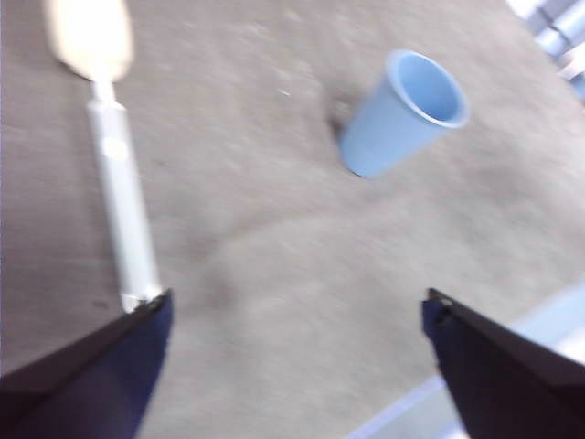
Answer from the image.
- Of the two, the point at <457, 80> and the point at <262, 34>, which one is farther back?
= point at <457, 80>
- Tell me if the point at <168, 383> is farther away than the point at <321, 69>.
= Nope.
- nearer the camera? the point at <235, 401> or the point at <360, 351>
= point at <235, 401>
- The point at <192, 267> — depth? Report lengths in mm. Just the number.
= 305
